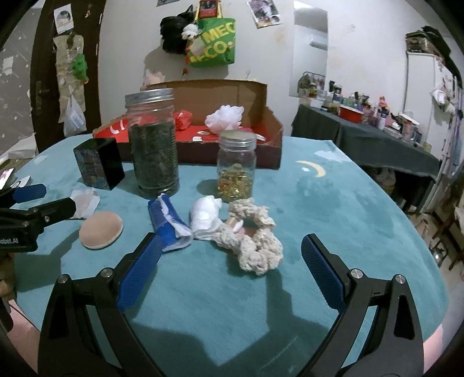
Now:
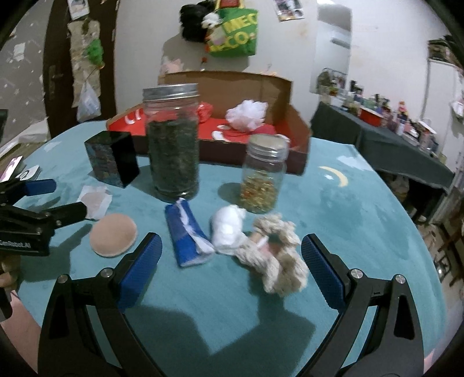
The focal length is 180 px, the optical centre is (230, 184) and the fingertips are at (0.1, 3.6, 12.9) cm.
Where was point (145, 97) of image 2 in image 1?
[127, 102]
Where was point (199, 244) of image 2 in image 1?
[178, 230]
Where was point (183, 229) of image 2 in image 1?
[164, 218]
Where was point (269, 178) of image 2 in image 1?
[242, 171]
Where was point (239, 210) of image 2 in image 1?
[215, 200]
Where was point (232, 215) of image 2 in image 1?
[209, 203]
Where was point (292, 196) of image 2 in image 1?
[268, 188]
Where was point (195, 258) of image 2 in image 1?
[175, 243]
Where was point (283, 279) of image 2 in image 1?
[258, 255]
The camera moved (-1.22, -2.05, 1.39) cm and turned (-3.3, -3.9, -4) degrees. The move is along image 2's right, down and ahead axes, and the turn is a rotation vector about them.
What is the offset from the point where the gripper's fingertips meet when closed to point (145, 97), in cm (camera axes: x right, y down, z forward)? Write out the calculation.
Match in image 1: (127, 102)
Lens distortion: too large to triangulate
Depth ≈ 13.6 cm
Right of the camera ≈ -7.7 cm
Down from the camera ≈ -8.0 cm
Offset = (right, down, depth) - fingertips = (-7.7, -8.0, 13.6) - (0.1, 3.6, 12.9) = (-7.8, -11.6, 0.7) cm
Between the fingers? no
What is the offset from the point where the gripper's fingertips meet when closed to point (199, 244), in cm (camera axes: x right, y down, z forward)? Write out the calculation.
Match in image 1: (178, 230)
Lens distortion: small
With the camera's turn undone = (178, 230) rotated by (3.3, 3.9, 4) degrees = (189, 215)
Disparity in y = 215 - 244 = -29 px
Pixels from centre = 215 - 184 = 31 px
Depth = (focal length · move down - pixels from centre · move ahead) / disparity = (180 · (-2.05) - 31 · 1.39) / (-29) = (-369 - 43.09) / (-29) = -412.09 / (-29) = 14.2 cm
Right of the camera ≈ -2.6 cm
Down from the camera ≈ 5.0 cm
Offset = (right, down, depth) - fingertips = (-2.6, 5.0, 14.2) - (0.1, 3.6, 12.9) = (-2.7, 1.4, 1.3) cm
Between the fingers? maybe
